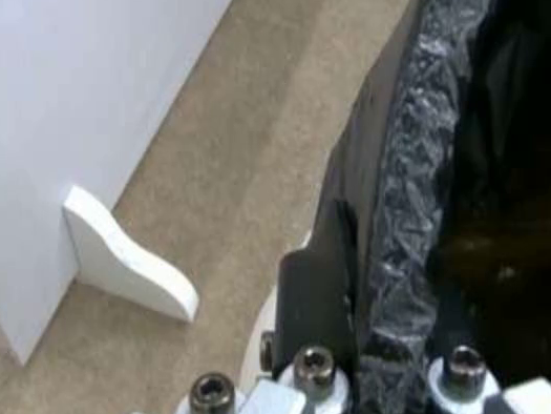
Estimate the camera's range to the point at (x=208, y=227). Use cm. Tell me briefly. From where the picture was taken, the point at (x=208, y=227) is about 66.4 centimetres away.
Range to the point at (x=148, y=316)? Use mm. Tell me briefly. The depth of the point at (x=148, y=316) is 597 millimetres.
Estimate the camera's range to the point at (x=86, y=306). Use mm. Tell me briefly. The depth of the point at (x=86, y=306) is 599 millimetres.
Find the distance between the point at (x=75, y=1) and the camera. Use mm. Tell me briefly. From the lens, the point at (x=75, y=1) is about 490 millimetres away.
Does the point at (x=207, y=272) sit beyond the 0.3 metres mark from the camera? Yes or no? yes
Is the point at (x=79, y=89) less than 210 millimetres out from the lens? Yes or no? no
